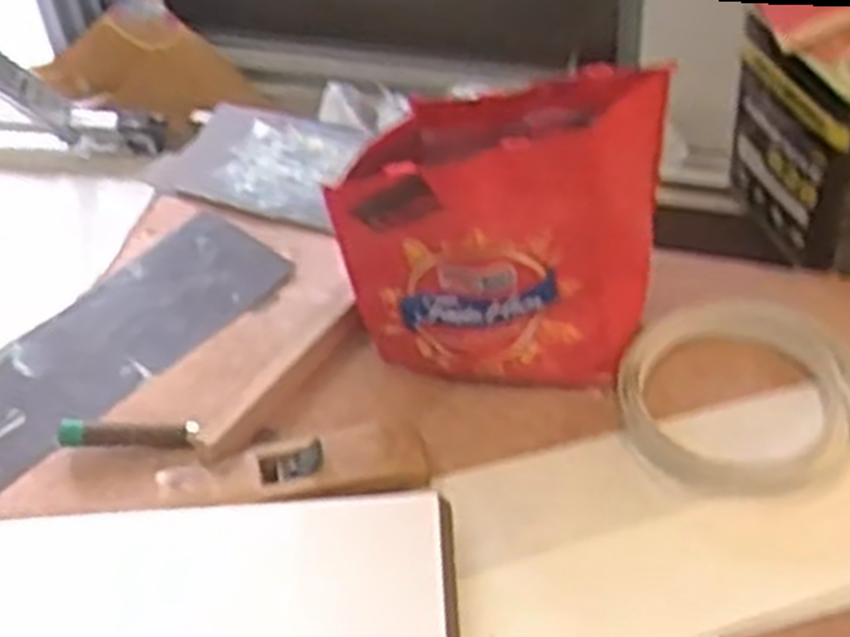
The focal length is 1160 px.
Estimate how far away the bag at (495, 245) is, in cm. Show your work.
Opposite edges: (325, 206), (655, 206)
Real span ≈ 29.2 cm
Span in pixels = 655 - 325 = 330 px
Depth = focal length · real span / span in pixels = 1160 · 29.2 / 330 = 102.6 cm
